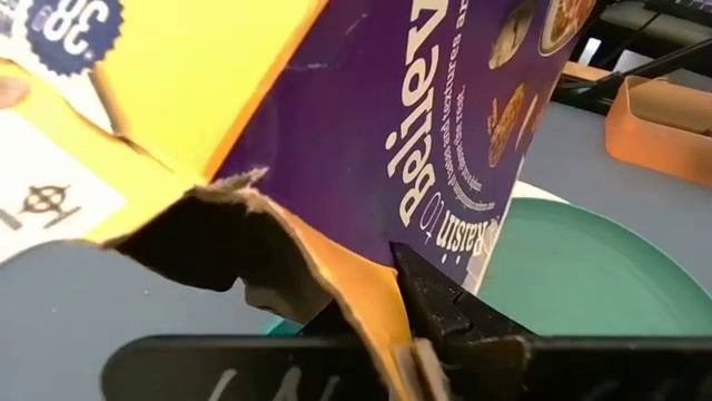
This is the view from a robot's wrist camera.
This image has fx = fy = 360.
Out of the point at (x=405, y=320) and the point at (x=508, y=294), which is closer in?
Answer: the point at (x=405, y=320)
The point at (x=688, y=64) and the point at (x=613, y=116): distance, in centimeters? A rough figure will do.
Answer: ~13 cm
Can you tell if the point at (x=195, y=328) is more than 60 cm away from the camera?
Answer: no
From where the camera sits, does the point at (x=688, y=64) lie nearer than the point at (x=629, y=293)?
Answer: no
